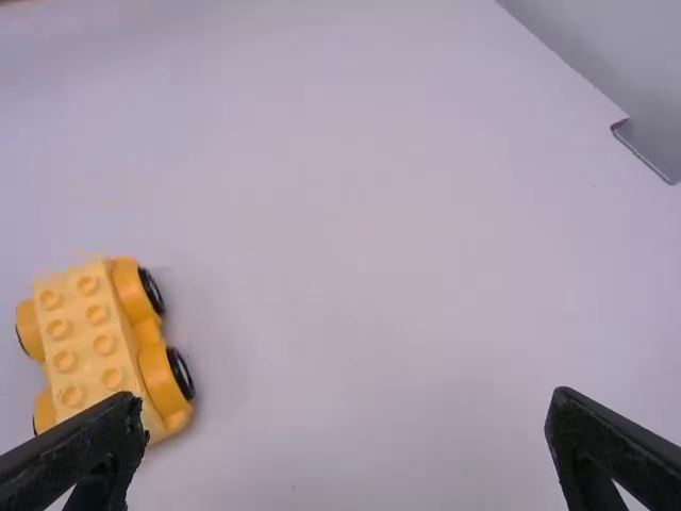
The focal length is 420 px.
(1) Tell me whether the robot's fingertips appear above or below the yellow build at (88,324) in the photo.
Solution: below
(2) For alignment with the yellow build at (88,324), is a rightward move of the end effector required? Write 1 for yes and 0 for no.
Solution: 0
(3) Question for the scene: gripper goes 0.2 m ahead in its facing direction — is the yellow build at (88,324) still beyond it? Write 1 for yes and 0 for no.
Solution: 0
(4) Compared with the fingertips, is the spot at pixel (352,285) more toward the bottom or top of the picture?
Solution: top
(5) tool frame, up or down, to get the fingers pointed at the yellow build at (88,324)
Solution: down
